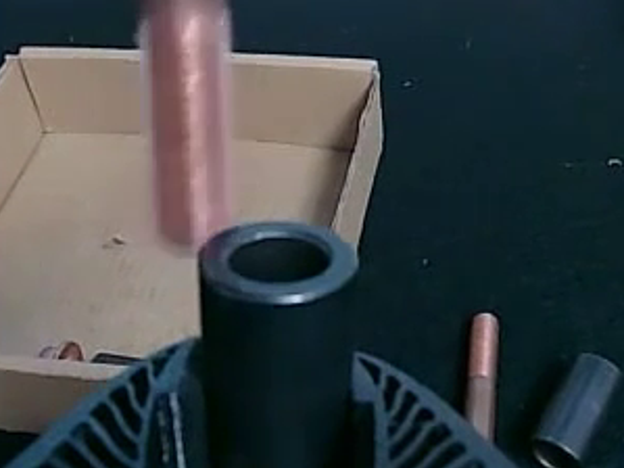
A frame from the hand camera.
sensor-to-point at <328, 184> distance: 382 mm
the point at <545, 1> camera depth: 457 mm
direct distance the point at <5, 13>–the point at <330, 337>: 450 mm
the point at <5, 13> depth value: 509 mm
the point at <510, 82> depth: 418 mm
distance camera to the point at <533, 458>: 289 mm
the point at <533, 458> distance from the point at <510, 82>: 188 mm
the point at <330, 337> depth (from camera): 113 mm
